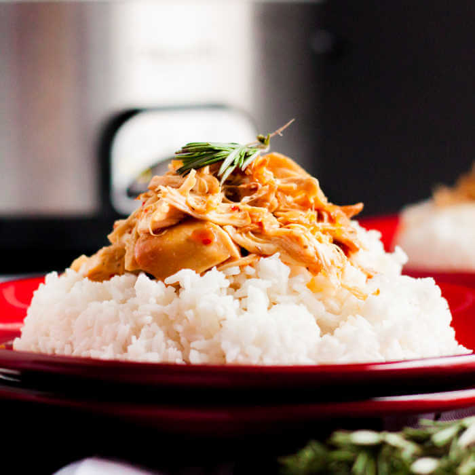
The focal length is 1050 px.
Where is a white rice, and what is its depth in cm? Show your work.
Position in the image: (244, 315)
Edges: (27, 318), (448, 311)
Span in pixels = √((448 - 27)² + (318 - 311)²) = 421 px
True span ≈ 14.4 cm
Depth = focal length × true span / span in pixels = 1050 × 14.4 / 421 = 35.9 cm
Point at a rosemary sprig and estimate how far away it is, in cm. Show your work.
Position in the image: (224, 154)
Edges: (176, 170), (293, 120)
Span in pixels = √((293 - 176)² + (170 - 120)²) = 127 px
True span ≈ 4.7 cm
Depth = focal length × true span / span in pixels = 1050 × 4.7 / 127 = 38.9 cm
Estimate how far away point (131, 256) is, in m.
0.38
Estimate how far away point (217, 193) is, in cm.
37.8
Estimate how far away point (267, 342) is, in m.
0.34
